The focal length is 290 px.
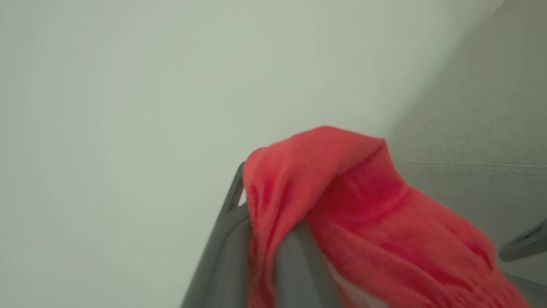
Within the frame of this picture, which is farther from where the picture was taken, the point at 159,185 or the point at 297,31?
the point at 297,31

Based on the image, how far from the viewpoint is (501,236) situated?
437mm

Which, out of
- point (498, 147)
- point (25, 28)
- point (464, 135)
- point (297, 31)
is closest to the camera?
point (25, 28)

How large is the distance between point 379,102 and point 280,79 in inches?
12.58

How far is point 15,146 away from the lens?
37.4cm

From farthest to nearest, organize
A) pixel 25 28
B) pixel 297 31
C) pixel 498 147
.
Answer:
pixel 297 31, pixel 498 147, pixel 25 28

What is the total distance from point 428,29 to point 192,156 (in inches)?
32.80

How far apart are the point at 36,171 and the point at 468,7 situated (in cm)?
136.0

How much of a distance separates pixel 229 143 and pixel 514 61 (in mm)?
613

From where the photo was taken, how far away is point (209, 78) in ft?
1.69

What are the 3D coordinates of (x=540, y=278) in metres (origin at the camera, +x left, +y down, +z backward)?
(-0.400, 0.187, -0.431)

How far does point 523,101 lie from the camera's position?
0.46m

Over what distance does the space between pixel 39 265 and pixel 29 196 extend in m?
0.10

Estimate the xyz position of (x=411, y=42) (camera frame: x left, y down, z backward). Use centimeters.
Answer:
(-41.4, -33.2, -82.4)

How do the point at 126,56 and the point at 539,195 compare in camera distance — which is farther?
the point at 126,56

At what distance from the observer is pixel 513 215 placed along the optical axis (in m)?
0.41

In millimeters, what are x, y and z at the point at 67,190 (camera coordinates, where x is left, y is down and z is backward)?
(308, 55, -414)

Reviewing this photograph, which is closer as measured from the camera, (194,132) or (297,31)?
(194,132)

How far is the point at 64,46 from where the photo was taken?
39.1cm

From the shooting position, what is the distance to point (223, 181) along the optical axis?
545 mm

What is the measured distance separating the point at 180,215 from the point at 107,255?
0.12 metres

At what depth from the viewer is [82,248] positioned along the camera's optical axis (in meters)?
0.43

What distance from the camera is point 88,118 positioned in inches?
16.47
